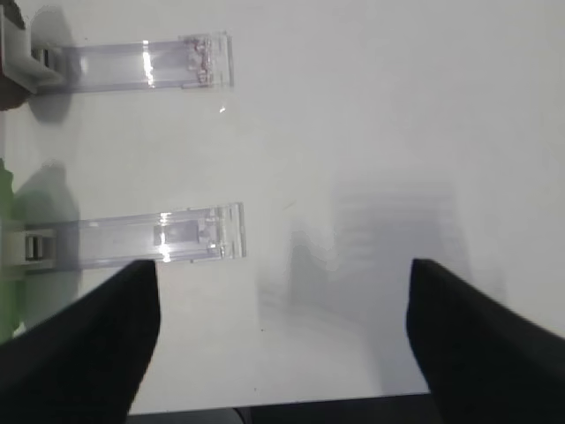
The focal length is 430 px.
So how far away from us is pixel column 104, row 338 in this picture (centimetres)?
around 8.8 centimetres
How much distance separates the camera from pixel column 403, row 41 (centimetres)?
around 32.2 centimetres
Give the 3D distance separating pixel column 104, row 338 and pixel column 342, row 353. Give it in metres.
around 0.232 metres
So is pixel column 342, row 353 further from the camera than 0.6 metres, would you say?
no
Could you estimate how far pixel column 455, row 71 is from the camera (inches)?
around 12.6 inches
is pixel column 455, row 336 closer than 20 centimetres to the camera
yes
